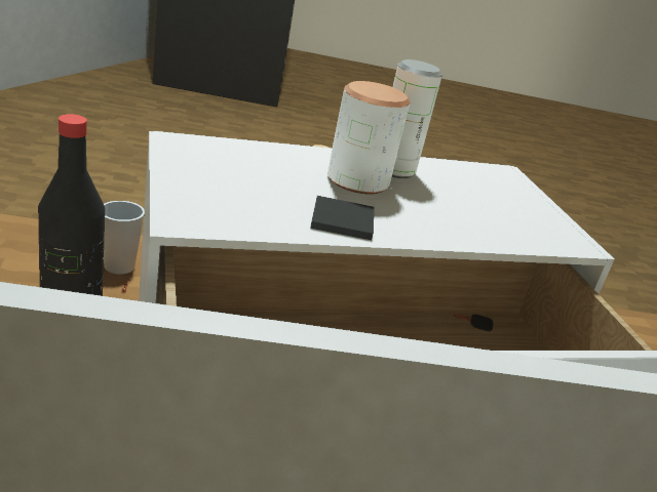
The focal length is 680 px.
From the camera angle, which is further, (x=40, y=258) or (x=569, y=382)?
(x=40, y=258)

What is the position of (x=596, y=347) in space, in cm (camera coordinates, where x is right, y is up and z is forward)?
(29.3, -11.1, 73.3)

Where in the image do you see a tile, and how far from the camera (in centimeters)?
(343, 217), 69.4 centimeters

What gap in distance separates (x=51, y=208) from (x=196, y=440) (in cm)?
51.5

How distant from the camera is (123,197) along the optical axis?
2.695 metres

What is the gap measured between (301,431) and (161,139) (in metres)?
0.495

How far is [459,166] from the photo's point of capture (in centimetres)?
91.1

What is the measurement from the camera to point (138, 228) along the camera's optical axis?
1.048 meters

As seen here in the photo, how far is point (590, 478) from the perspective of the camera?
0.421m

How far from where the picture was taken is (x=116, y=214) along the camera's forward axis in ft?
3.538

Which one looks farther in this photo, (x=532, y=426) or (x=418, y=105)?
(x=418, y=105)

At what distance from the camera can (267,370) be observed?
376 millimetres

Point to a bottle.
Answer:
[72, 218]

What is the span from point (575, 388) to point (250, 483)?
20.1 centimetres

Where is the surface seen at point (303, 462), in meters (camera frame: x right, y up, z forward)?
(-0.015, -0.130, 0.411)

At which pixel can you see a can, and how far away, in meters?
[422, 101], 0.784 meters

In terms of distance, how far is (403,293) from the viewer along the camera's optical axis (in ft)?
2.711

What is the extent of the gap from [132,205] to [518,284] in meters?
0.596

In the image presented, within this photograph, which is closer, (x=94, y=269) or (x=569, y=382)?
(x=569, y=382)

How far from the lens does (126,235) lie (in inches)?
40.92
